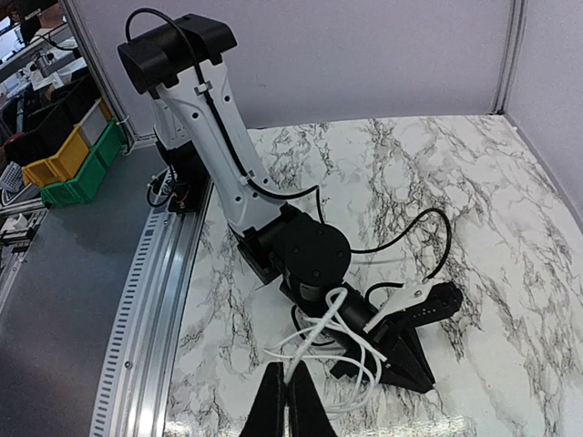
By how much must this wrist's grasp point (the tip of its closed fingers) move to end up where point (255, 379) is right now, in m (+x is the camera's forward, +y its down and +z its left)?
(0.270, 0.156, 0.037)

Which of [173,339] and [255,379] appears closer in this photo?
[255,379]

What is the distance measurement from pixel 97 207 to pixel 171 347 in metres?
0.422

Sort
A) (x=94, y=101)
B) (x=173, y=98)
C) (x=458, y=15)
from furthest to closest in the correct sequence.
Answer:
1. (x=94, y=101)
2. (x=458, y=15)
3. (x=173, y=98)

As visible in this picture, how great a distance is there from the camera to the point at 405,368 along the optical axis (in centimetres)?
27.6

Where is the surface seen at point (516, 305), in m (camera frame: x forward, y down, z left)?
(0.354, 0.128, -0.333)

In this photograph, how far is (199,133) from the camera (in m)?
0.272

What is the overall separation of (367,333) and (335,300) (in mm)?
60

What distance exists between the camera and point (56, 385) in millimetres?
376

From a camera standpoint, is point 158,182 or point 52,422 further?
point 158,182

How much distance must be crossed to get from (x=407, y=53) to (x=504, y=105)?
0.318 metres

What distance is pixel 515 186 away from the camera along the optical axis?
491 millimetres

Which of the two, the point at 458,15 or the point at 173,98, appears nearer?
the point at 173,98

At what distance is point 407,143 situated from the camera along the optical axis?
0.613 meters

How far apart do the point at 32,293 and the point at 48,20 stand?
0.755m

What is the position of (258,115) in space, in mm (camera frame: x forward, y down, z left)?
(775, -258, 66)

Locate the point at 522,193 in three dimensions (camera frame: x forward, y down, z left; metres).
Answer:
(0.477, -0.043, -0.452)

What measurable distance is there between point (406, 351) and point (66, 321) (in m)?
0.551

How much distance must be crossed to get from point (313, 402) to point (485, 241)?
0.480m

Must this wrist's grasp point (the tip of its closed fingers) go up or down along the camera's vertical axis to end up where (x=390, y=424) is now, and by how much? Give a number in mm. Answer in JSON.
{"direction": "down", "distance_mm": 191}

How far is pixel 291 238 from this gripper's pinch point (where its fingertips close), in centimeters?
18.0

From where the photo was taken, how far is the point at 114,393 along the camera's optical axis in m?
0.365

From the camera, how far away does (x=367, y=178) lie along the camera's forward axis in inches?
22.13

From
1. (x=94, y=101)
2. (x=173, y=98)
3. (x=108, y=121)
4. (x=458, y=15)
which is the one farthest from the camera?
(x=108, y=121)

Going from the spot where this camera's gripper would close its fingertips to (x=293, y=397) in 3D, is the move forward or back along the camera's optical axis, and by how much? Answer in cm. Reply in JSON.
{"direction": "back", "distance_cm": 2.1}

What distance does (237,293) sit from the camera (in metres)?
0.451

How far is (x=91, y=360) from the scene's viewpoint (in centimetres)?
40.4
